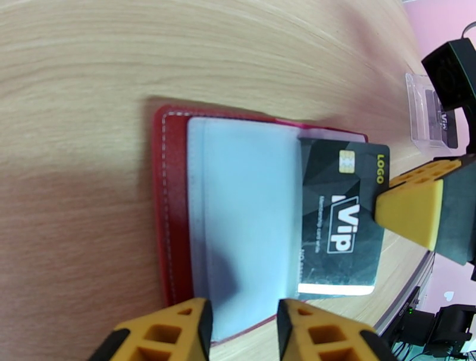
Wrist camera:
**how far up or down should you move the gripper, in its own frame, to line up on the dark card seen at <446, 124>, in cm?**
up by 4.5 centimeters

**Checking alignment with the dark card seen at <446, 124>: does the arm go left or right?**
right

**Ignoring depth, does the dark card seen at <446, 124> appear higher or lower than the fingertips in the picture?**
higher

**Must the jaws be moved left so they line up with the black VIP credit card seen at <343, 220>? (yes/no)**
no

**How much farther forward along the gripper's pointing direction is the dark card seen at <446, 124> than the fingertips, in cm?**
about 21.1 centimeters

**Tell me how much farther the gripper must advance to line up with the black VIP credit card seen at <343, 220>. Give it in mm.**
about 40 millimeters

